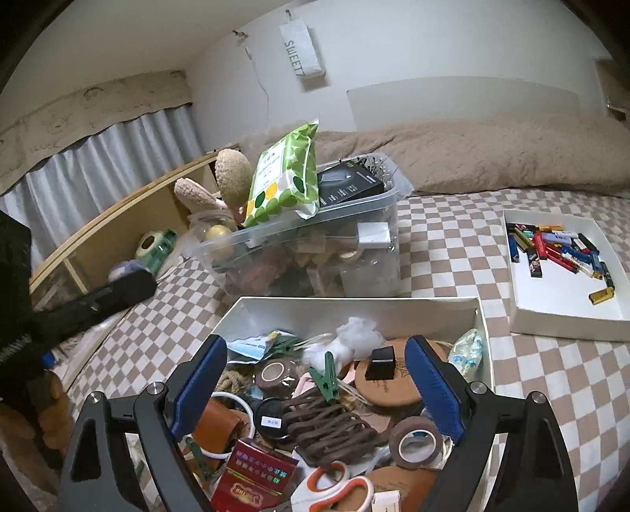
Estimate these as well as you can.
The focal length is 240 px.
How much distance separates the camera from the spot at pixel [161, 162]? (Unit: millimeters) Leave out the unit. 935
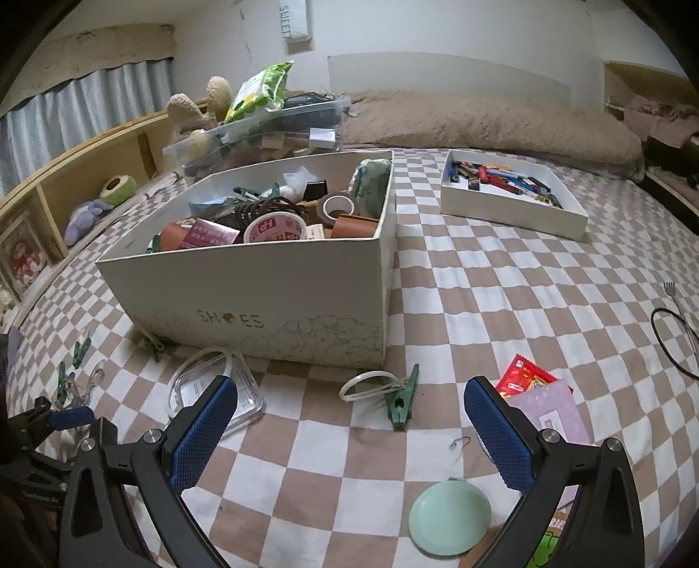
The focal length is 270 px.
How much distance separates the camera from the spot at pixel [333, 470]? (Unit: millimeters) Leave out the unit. 149
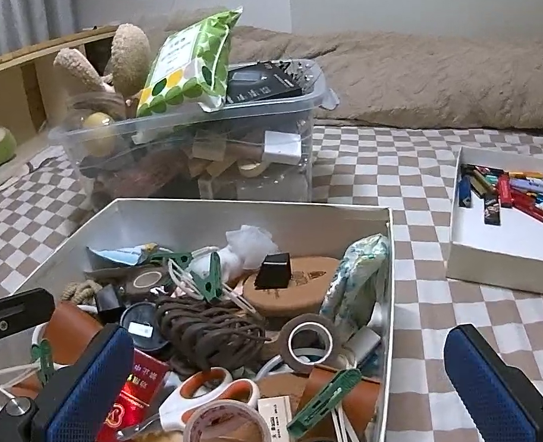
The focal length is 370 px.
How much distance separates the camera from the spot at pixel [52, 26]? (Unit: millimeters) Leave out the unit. 1080
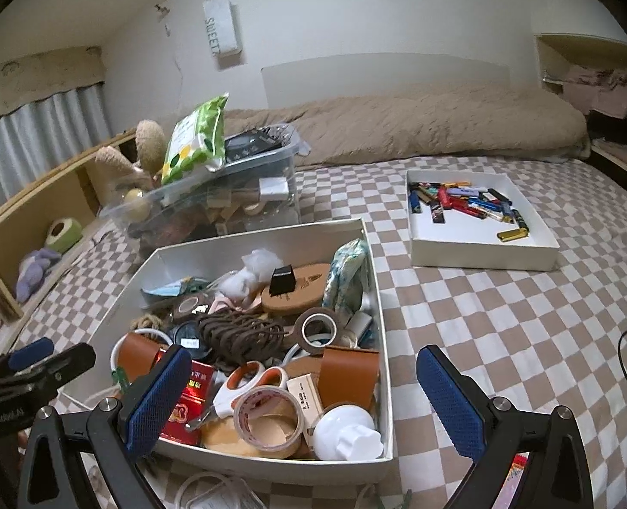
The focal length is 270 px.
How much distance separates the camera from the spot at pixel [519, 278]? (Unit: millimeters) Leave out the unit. 319
